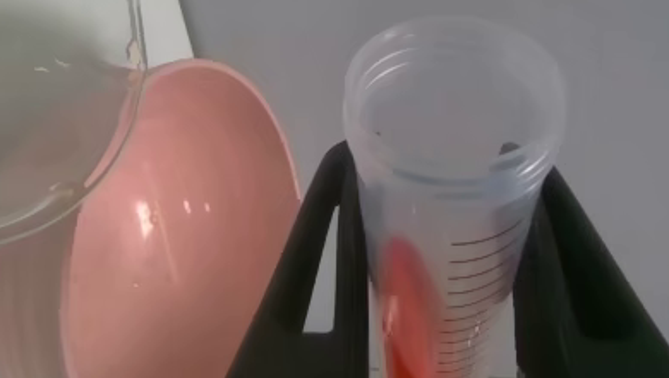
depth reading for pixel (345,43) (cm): 29.5
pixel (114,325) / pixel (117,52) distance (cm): 12.7
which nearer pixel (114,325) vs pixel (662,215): pixel (114,325)
